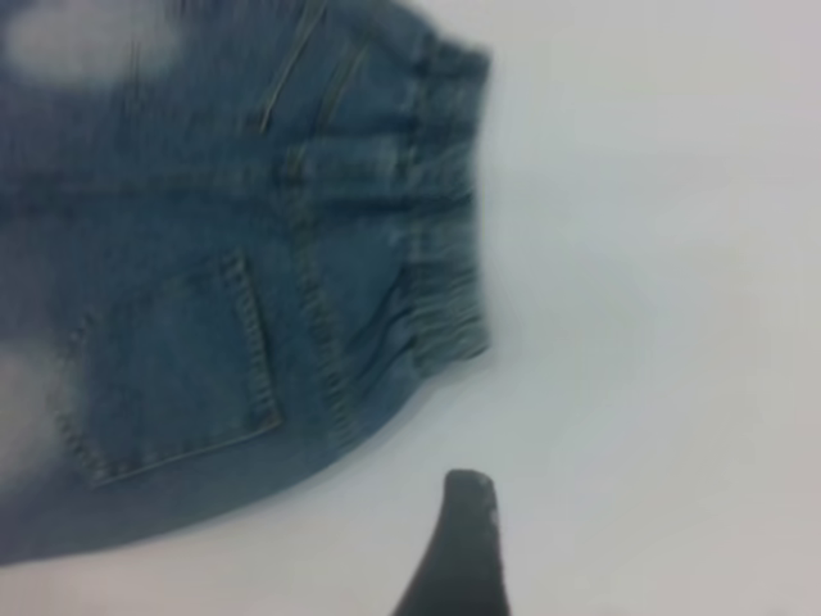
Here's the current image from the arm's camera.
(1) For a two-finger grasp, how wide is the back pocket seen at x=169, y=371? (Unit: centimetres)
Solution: around 13.6 cm
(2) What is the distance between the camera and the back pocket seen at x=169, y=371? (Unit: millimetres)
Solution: around 471 mm
